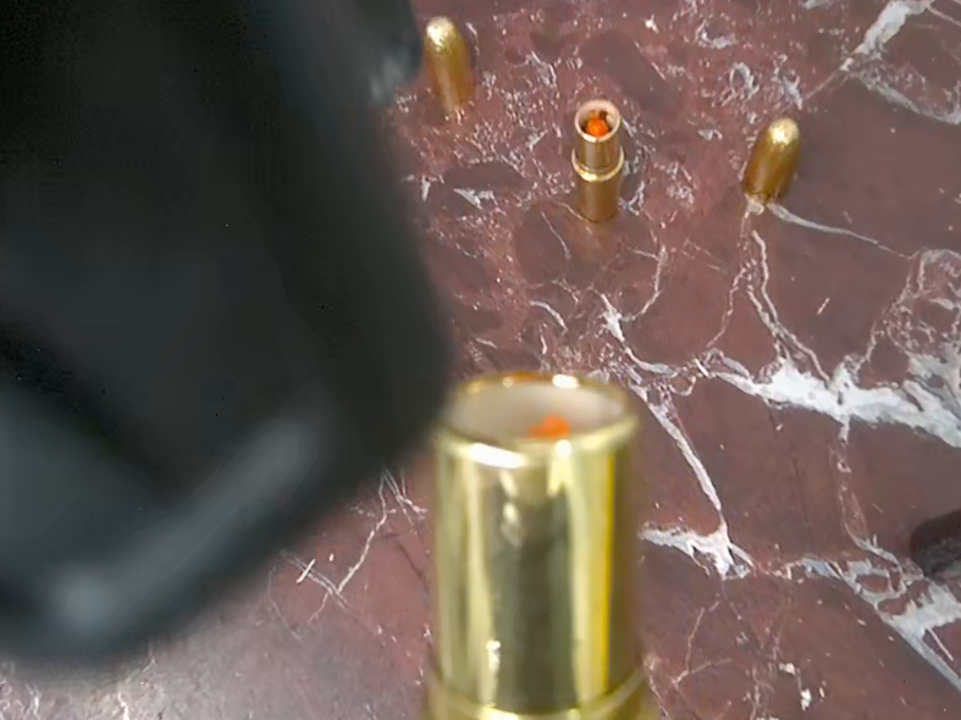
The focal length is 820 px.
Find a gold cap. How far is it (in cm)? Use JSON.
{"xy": [774, 155], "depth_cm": 31.8}
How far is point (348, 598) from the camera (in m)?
0.30
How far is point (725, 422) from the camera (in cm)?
31.3
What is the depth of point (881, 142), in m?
0.35
